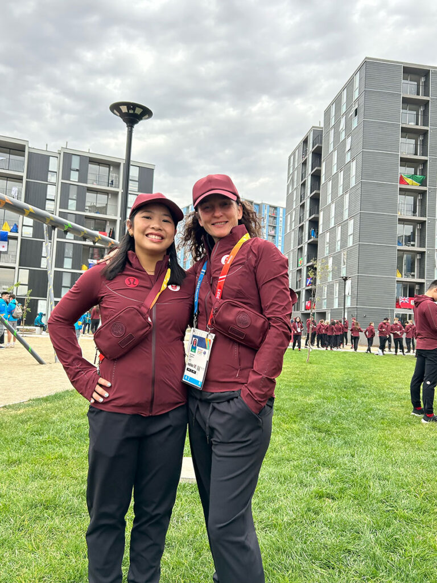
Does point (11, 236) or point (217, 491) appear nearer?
point (217, 491)

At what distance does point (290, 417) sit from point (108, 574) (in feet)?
17.2

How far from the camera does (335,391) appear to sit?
405 inches

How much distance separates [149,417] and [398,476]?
326 cm

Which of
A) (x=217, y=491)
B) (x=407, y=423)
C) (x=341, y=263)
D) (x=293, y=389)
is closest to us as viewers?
(x=217, y=491)

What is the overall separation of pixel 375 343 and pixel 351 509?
128ft

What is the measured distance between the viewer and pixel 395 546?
3.25m

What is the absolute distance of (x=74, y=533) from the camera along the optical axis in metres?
3.31

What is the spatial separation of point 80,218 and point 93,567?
55.4 meters

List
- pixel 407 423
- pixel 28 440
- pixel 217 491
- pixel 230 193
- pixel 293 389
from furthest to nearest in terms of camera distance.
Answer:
pixel 293 389
pixel 407 423
pixel 28 440
pixel 230 193
pixel 217 491

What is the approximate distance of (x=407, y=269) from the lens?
43062 millimetres

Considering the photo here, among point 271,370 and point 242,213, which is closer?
point 271,370

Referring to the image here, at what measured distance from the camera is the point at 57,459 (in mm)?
4871

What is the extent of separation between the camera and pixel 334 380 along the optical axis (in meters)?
12.4

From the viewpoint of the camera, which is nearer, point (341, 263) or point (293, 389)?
point (293, 389)

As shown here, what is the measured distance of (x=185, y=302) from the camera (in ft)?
8.66

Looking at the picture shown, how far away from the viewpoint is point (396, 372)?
50.8 ft

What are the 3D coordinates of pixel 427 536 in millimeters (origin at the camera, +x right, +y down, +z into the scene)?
(1496, 1752, 3379)

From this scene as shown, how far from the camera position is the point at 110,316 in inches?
98.0

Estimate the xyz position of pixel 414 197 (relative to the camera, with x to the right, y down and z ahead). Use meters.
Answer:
(18.27, -8.72, 44.03)

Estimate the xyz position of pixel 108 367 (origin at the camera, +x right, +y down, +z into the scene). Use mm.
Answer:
(-578, 399, 2479)

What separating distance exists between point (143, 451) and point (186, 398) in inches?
13.7

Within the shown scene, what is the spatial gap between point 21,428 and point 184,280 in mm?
4410
